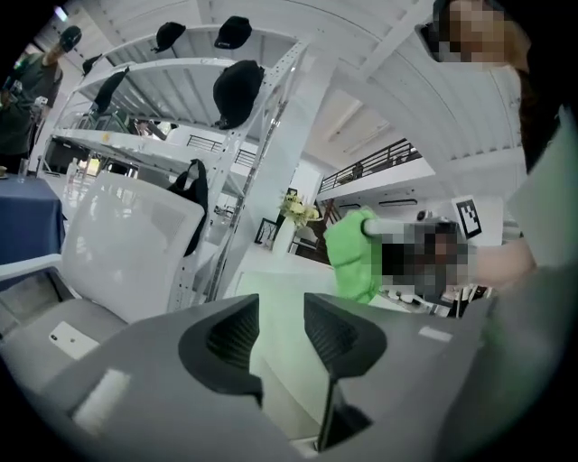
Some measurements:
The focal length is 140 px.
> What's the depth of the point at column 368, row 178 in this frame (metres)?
I'd estimate 3.44m.
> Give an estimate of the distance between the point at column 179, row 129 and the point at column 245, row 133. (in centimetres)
Best guess: 694cm.
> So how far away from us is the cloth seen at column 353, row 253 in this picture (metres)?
0.18m.
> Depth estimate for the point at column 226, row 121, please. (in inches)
12in from the camera.
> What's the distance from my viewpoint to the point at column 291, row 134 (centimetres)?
The camera is 80cm from the point at column 291, row 134.
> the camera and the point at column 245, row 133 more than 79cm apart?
no
